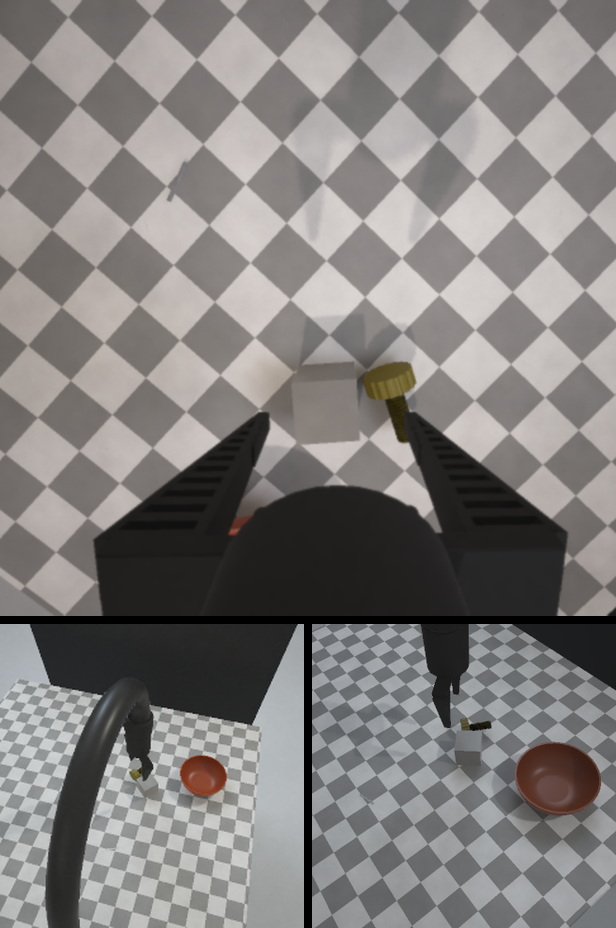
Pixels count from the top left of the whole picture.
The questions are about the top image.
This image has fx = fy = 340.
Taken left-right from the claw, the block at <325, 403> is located 0.9 centimetres left.
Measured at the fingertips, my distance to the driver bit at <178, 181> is 21.0 centimetres.
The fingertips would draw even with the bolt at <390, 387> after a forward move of 7.0 centimetres.
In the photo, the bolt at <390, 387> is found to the right of the gripper.
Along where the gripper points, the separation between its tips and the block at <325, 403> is 6.4 centimetres.
